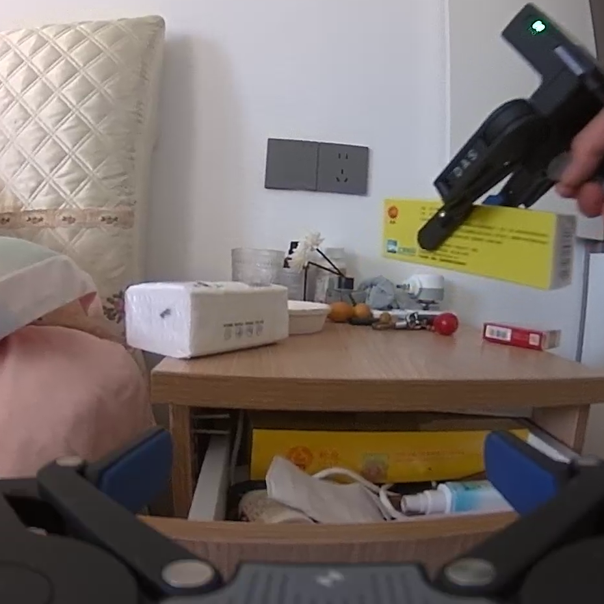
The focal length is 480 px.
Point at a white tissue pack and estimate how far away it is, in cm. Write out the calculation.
Location: (169, 319)
Endpoints: (206, 282), (207, 354)
Size in the image = √((207 − 206)² + (354 − 282)²) = 72 px
True size ≈ 5.9 cm
Depth = focal length × true size / size in the image = 480 × 5.9 / 72 = 39.3 cm
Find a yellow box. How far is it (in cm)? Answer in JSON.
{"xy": [505, 243], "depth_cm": 31.6}
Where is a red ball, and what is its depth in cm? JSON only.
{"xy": [447, 322], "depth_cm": 60.6}
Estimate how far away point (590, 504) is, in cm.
7.3
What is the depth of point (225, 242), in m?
0.766
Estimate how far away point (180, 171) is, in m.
0.739
